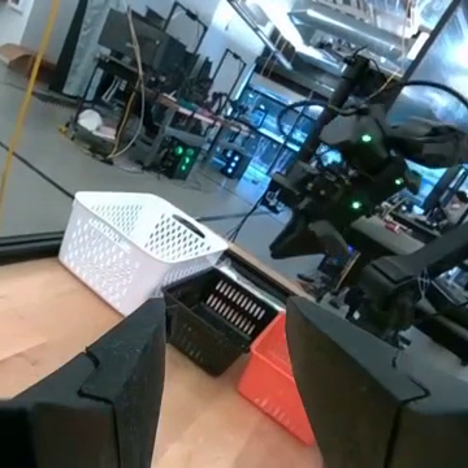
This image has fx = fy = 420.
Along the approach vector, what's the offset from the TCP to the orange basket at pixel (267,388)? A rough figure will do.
0.25 metres
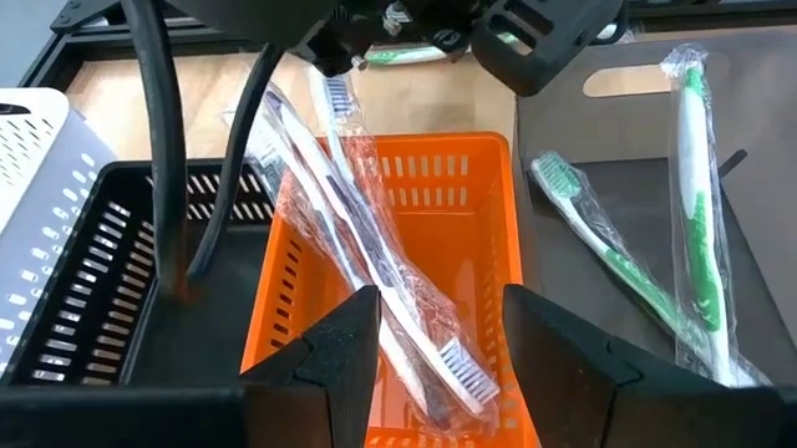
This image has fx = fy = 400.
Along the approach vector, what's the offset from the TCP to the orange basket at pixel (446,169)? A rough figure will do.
0.12 metres
